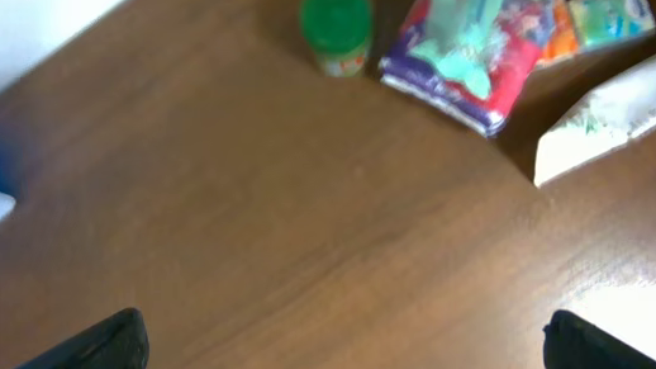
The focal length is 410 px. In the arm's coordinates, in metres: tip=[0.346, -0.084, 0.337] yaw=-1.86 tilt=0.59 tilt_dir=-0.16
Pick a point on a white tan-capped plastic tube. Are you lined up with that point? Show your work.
White tan-capped plastic tube: at (627, 107)
Where the gripper would land: (368, 265)
Offset right in the image ≈ 0.258 m
Offset up in the image ≈ 0.159 m
Image right, in the arm's axes = (cos(yaw), sin(yaw)) = (cos(-1.86), sin(-1.86)) = (-0.285, -0.958)
Image up, in the arm's axes = (-sin(yaw), cos(yaw)) = (0.958, -0.285)
Move = offset right * image right + offset up * image up = 0.258 * (-0.285, -0.958) + 0.159 * (0.958, -0.285) = (0.079, -0.292) m
New position = tip + move = (0.346, -0.084) + (0.079, -0.292) = (0.425, -0.376) m
Length of the move = sqrt(0.079^2 + (-0.292)^2) = 0.302 m
Lined up (within 0.02 m)? 0.302 >= 0.02, so no
